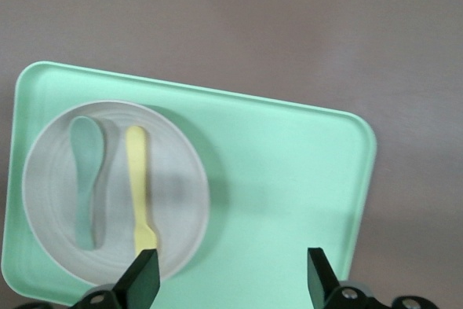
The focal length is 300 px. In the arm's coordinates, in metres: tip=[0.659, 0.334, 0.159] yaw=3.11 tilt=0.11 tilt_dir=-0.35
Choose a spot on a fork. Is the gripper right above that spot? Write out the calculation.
Fork: pixel (139, 185)
Where the gripper would land: (257, 192)
Offset right in the picture ≈ -0.125 m
Offset up in the picture ≈ 0.007 m
Picture right, in the arm's axes = (cos(yaw), sin(yaw)) = (cos(3.11), sin(3.11)) = (-1.000, 0.032)
Picture up, in the arm's axes = (-sin(yaw), cos(yaw)) = (-0.032, -1.000)
Move = offset right · picture right + offset up · picture up = -0.125 · (-1.000, 0.032) + 0.007 · (-0.032, -1.000) = (0.125, -0.011) m
Goal = tip + move = (0.659, 0.334) + (0.125, -0.011) = (0.784, 0.323) m
Length of the move = √(0.125² + (-0.011)²) = 0.125 m
Lined up (within 0.02 m)? 0.125 ≥ 0.02, so no
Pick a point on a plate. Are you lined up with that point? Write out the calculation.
Plate: pixel (47, 194)
Where the gripper would land: (257, 192)
Offset right in the picture ≈ -0.231 m
Offset up in the picture ≈ -0.003 m
Picture right, in the arm's axes = (cos(yaw), sin(yaw)) = (cos(3.11), sin(3.11)) = (-1.000, 0.032)
Picture up, in the arm's axes = (-sin(yaw), cos(yaw)) = (-0.032, -1.000)
Move = offset right · picture right + offset up · picture up = -0.231 · (-1.000, 0.032) + (-0.003) · (-0.032, -1.000) = (0.231, -0.004) m
Goal = tip + move = (0.659, 0.334) + (0.231, -0.004) = (0.890, 0.330) m
Length of the move = √(0.231² + (-0.004)²) = 0.231 m
Lined up (within 0.02 m)? 0.231 ≥ 0.02, so no
